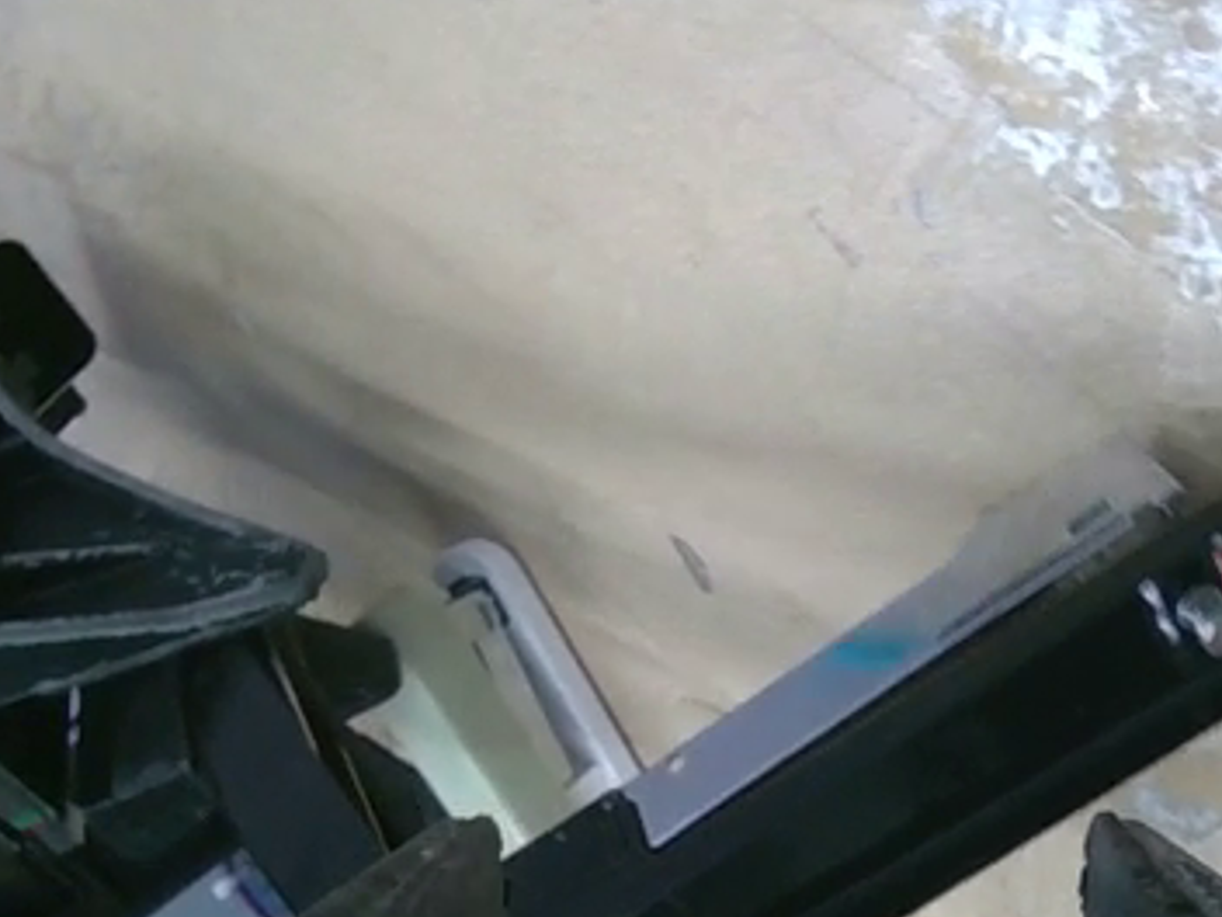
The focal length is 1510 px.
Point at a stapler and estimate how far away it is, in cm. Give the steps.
Location: (932, 727)
Opposite edges: (808, 661), (950, 891)
Span in the image = √((950 − 808)² + (891 − 661)²) = 270 px
Actual span ≈ 3.9 cm
Depth = focal length × actual span / span in the image = 1510 × 3.9 / 270 = 21.8 cm
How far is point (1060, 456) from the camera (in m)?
0.243
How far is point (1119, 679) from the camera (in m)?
0.205
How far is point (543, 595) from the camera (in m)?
0.364
